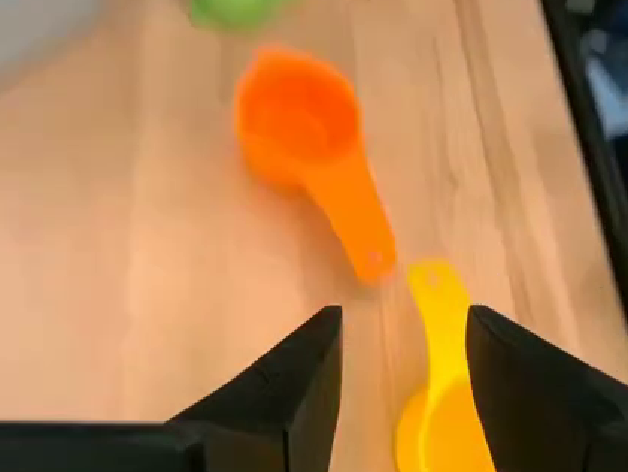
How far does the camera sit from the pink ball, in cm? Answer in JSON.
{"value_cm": null}
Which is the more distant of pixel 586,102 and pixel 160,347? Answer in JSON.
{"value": "pixel 586,102"}
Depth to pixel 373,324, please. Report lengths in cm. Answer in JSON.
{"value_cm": 28.8}
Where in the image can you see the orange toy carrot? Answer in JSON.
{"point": null}
